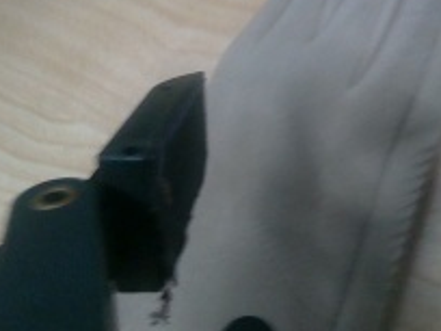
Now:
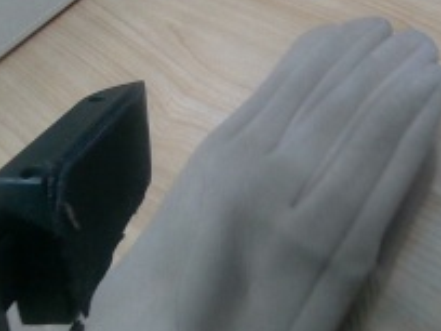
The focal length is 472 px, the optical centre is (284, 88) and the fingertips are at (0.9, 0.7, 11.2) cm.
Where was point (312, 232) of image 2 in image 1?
[379, 105]
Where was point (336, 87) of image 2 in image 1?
out of view
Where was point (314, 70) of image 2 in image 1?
out of view
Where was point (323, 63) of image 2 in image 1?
out of view
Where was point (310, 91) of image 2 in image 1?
out of view
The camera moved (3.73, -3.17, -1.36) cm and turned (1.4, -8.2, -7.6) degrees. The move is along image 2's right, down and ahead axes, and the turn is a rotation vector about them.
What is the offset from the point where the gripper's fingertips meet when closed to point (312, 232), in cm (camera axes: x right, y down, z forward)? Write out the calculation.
In image 1: (379, 105)
Lens distortion: small
Without the rotation = (379, 105) rotated by (-1.4, 8.2, 7.6) degrees = (448, 135)
Shift in x = 448 - 312 = 136 px
Pixels from centre = 448 - 284 = 164 px
Depth = (focal length * move right - pixels from centre * move ahead) / shift = (472 * 3.73 - 164 * (-1.36)) / 136 = (1760.56 - (-223.04)) / 136 = 1983.6 / 136 = 14.6 cm
Right of the camera = (x - centre x) * depth / focal length = (312 - 284) * 14.6 / 472 = 0.9 cm
Down from the camera = (y - centre y) * depth / focal length = (232 - 88) * 14.6 / 472 = 4.5 cm
From the fingertips = (right, down, depth) - fingertips = (0.9, 4.5, 14.6) - (0.9, 0.7, 11.2) = (0.0, 3.8, 3.4) cm
Between the fingers? no
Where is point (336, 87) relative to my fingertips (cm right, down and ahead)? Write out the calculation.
In image 1: out of view, so can't triangulate
Depth by eye: about 18.7 cm
Right of the camera = (x - centre x) * depth / focal length = (336 - 284) * 18.7 / 472 = 2.1 cm
Down from the camera = (y - centre y) * depth / focal length = (87 - 88) * 18.7 / 472 = 0.0 cm
From the fingertips = (right, down, depth) - fingertips = (2.1, 0.0, 18.7) - (0.9, 0.7, 11.2) = (1.2, -0.7, 7.5) cm
Between the fingers? no
